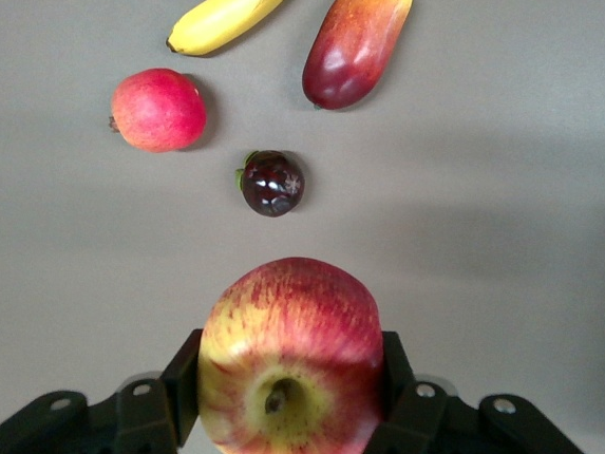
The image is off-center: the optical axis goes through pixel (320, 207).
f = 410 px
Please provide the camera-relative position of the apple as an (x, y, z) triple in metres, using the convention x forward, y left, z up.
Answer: (0.127, 0.009, -0.051)
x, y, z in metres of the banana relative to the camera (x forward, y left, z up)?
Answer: (0.345, 0.065, 0.175)
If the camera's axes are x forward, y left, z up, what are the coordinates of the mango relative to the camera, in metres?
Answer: (0.325, -0.030, 0.133)
